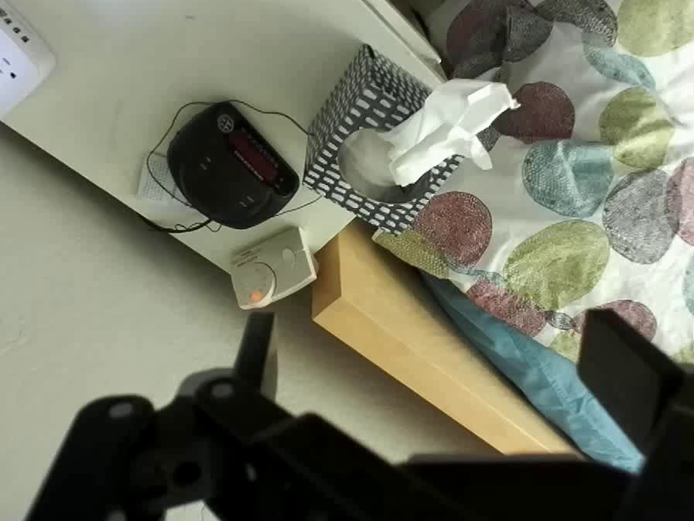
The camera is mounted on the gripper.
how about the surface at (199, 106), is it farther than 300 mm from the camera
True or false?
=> true
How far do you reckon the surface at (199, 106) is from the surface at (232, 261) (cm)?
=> 19.9 cm
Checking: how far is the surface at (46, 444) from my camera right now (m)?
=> 0.494 m
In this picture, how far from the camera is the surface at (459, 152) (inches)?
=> 17.9 in
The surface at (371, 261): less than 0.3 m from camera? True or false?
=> false
